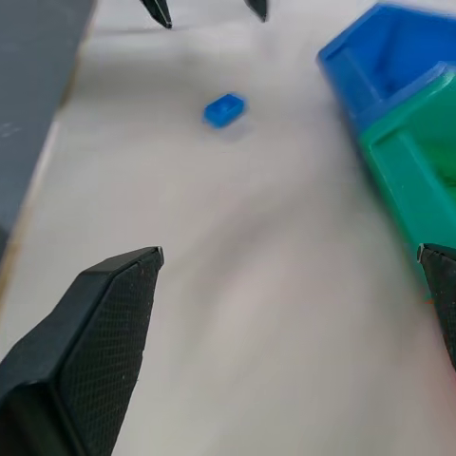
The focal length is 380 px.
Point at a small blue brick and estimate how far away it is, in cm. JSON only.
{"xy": [224, 109], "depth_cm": 26.5}
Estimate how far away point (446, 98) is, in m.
0.220
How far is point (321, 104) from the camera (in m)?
0.317
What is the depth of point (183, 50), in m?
0.336
